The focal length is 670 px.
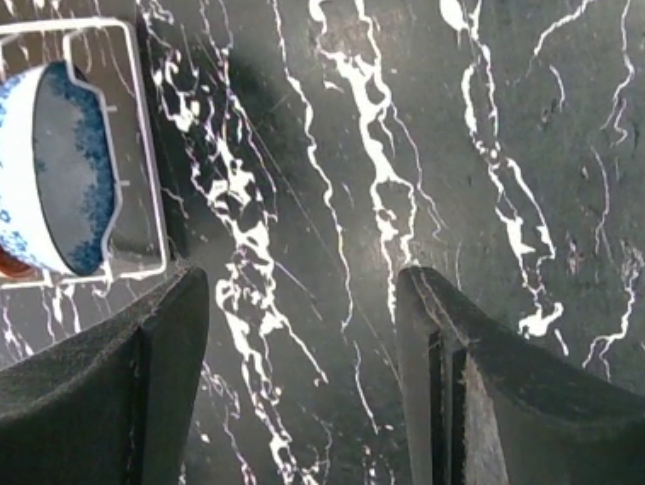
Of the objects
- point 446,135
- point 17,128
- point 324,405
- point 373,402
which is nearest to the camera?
point 446,135

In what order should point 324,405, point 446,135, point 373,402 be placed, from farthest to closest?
point 324,405, point 373,402, point 446,135

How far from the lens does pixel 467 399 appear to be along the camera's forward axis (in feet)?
0.268

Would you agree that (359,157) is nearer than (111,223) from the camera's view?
Yes

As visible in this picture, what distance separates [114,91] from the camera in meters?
0.415

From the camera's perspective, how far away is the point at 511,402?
71 mm

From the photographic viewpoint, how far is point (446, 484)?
0.094 meters

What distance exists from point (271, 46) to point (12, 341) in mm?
446

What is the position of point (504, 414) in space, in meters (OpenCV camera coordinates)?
(0.018, 0.017, 0.068)

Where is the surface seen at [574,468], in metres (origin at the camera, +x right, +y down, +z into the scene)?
(0.019, 0.017, 0.050)

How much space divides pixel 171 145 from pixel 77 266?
0.089m

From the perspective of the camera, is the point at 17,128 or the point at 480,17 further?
the point at 17,128

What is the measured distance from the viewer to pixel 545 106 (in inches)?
9.95

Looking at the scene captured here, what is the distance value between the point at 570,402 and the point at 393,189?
0.793ft

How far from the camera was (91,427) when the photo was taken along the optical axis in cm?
7.4

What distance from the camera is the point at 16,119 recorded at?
1.040 feet

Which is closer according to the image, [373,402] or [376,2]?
[376,2]

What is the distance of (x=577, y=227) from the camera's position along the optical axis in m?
0.260

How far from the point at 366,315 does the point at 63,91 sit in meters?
0.209

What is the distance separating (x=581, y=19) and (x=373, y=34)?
0.299ft

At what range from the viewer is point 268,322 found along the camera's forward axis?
0.396m

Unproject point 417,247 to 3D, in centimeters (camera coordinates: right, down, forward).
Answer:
(4.4, 0.2, 31.2)

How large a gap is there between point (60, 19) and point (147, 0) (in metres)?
0.092
